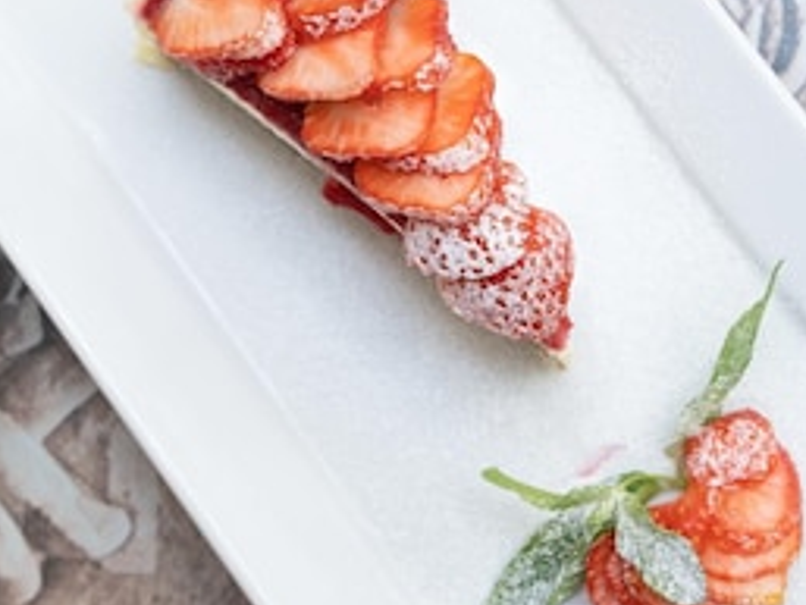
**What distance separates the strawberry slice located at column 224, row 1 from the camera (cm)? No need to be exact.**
About 58 centimetres.

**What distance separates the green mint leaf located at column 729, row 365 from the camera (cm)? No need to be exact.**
About 57 centimetres.

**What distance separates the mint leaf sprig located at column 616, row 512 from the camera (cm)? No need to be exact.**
About 57 centimetres.

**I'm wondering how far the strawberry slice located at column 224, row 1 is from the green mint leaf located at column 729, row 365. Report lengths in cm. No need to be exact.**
Around 12 centimetres, point to point.

